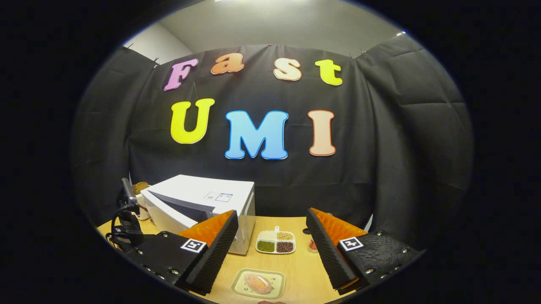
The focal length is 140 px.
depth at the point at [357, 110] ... 0.680 meters.
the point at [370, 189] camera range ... 0.618 meters.
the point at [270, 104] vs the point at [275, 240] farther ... The point at [270, 104].
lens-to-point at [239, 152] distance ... 0.707 meters.
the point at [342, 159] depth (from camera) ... 0.731 meters.
